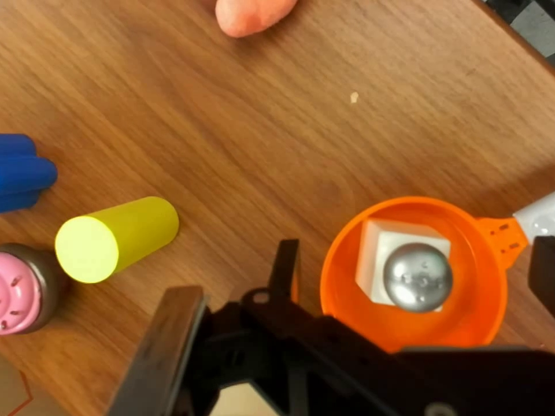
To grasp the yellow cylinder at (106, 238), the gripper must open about 0.030 metres.
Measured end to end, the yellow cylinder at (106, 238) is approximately 0.062 metres.
